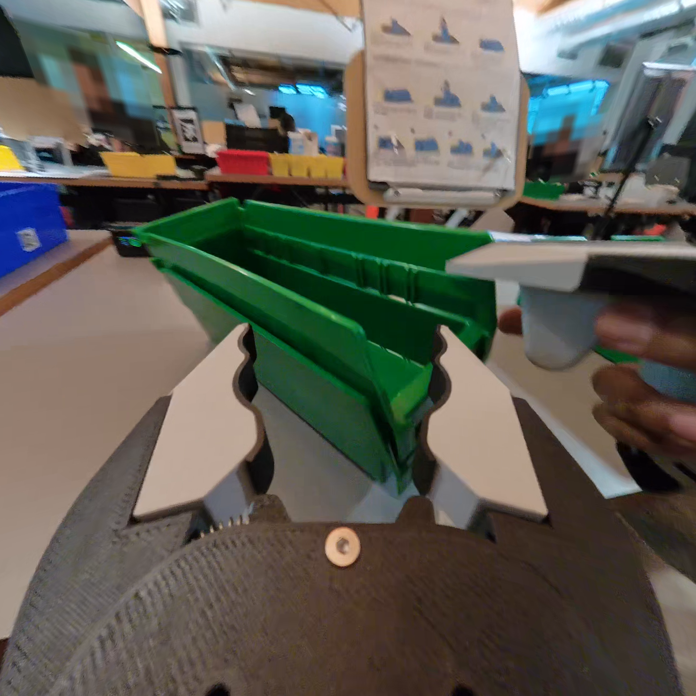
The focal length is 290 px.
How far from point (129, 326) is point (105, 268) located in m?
0.242

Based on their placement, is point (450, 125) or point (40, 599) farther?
point (450, 125)

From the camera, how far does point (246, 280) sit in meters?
0.153

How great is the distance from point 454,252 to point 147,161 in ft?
6.394

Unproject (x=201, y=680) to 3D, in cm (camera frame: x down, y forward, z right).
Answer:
(4.3, 3.7, -1.9)

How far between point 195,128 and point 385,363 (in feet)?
9.350

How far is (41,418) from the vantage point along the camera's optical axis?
23.6 cm

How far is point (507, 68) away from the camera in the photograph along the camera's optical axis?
513mm

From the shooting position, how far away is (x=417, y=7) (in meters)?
0.482

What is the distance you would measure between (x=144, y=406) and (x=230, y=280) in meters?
0.164

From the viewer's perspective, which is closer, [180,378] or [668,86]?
[180,378]

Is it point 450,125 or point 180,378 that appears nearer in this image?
point 180,378

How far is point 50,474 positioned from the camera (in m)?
0.199

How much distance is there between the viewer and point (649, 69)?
1010 mm

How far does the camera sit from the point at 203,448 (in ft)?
0.234

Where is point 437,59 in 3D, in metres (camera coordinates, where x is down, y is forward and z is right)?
(-0.481, 0.487, 0.149)

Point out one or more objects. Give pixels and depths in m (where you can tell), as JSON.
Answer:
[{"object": "inner bin", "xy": [339, 286], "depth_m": 0.248}, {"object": "sheet", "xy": [440, 94], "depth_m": 0.492}, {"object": "outer bin", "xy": [211, 312]}]

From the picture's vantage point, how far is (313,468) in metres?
0.215
